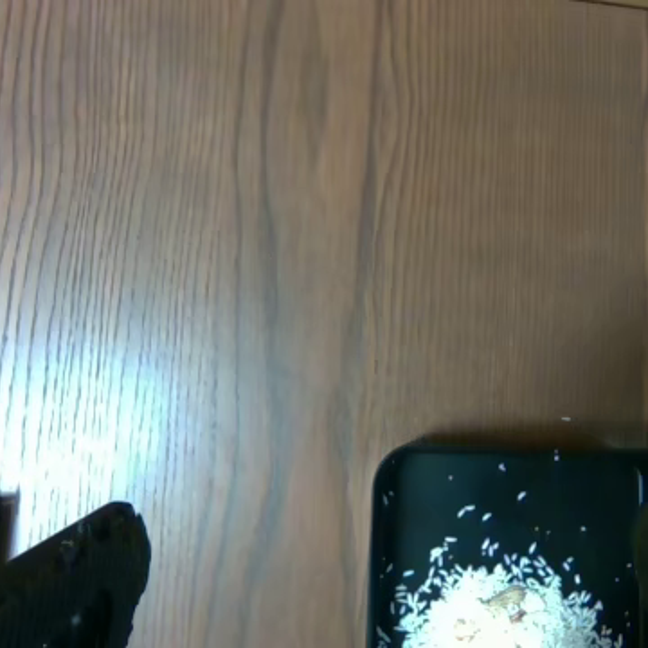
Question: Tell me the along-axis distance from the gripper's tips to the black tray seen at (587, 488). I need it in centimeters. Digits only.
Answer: 21.6

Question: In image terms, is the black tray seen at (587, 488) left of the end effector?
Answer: No.

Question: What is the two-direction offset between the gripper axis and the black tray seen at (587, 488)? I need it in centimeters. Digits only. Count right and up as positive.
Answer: [12.8, -18.3]

